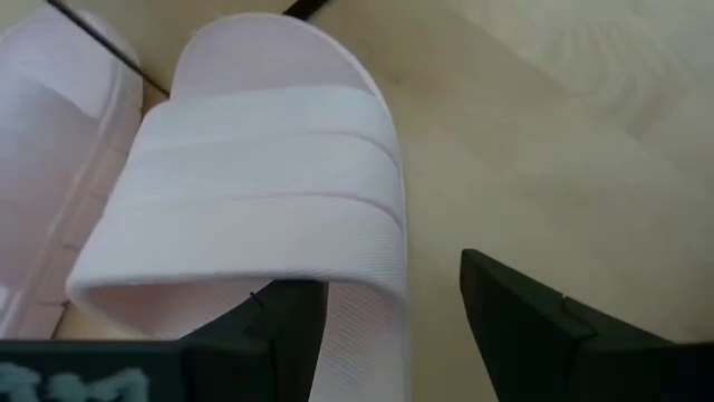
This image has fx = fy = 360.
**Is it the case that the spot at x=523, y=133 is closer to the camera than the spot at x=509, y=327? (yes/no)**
no

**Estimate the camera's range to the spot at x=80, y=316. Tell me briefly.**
Measured from the camera, the spot at x=80, y=316 is 15.6 centimeters away.

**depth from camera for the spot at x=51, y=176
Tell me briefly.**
The camera is separated from the spot at x=51, y=176 by 14.6 centimeters.

